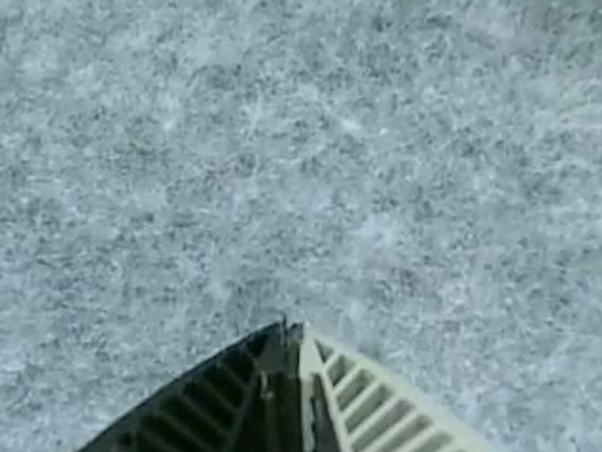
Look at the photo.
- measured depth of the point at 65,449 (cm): 14.0
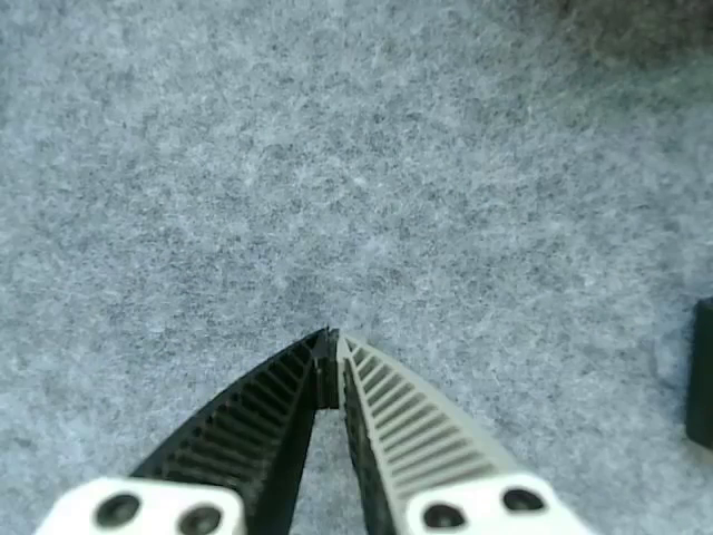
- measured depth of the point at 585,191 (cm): 12.2
